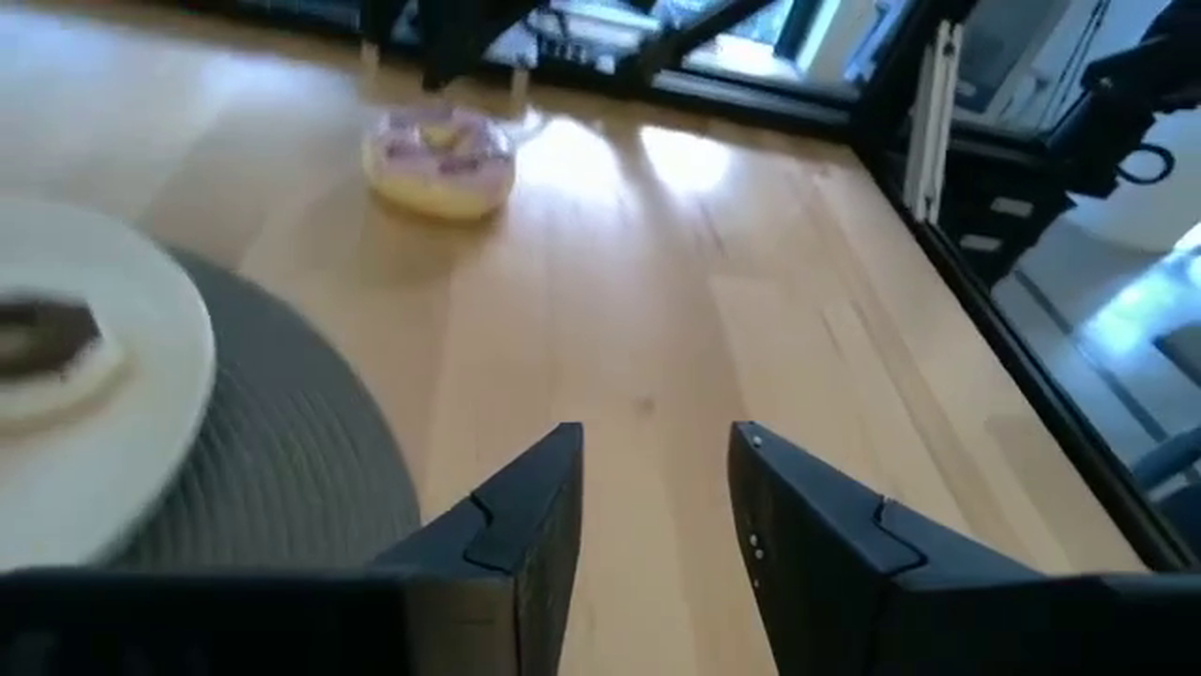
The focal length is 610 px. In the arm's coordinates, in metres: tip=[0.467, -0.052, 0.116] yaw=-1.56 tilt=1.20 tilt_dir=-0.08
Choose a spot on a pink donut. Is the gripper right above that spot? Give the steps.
Pink donut: at (441, 160)
Where the gripper would land: below the picture
Error right in the picture ≈ -0.083 m
Error up in the picture ≈ 0.239 m
Picture right, in the arm's axes = (cos(yaw), sin(yaw)) = (cos(-1.56), sin(-1.56)) = (0.011, -1.000)
Picture up, in the arm's axes = (-sin(yaw), cos(yaw)) = (1.000, 0.011)
Move = error right × picture right + error up × picture up = -0.083 × (0.011, -1.000) + 0.239 × (1.000, 0.011) = (0.238, 0.086) m
Goal = tip + move = (0.467, -0.052) + (0.238, 0.086) = (0.705, 0.034) m
Distance to move = √(0.238² + 0.086²) = 0.253 m
Lined up (within 0.02 m)? 0.253 ≥ 0.02, so no
